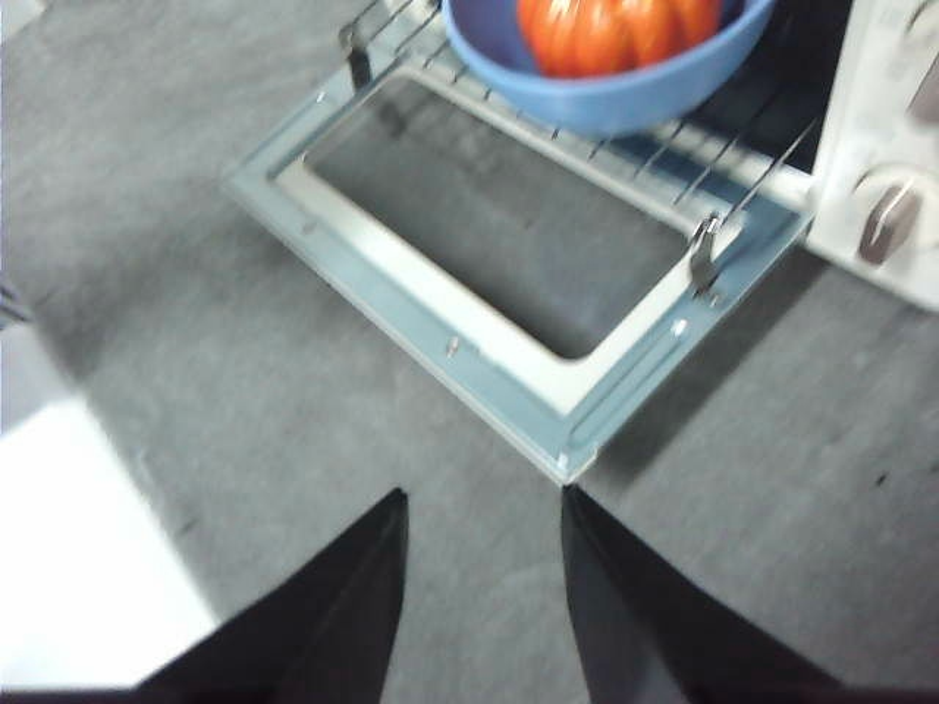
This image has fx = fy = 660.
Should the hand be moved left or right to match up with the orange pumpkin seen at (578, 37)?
right
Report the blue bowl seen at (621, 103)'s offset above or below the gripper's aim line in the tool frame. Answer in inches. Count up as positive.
2.7
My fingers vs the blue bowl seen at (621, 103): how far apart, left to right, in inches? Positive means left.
-2.0
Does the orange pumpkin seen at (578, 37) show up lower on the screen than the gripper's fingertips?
no
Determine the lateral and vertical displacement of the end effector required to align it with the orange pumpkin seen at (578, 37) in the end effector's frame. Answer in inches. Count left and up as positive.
-1.6, 3.7
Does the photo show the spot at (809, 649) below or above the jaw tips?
below
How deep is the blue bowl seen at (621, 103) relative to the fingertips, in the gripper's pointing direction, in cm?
16.1
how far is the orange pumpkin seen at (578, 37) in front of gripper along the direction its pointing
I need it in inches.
7.8
